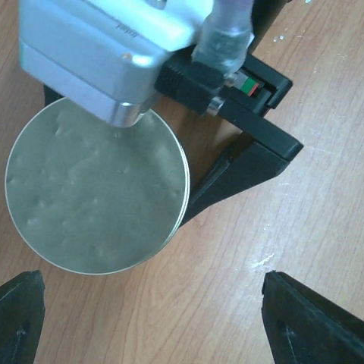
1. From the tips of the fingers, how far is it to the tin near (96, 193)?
5 cm.
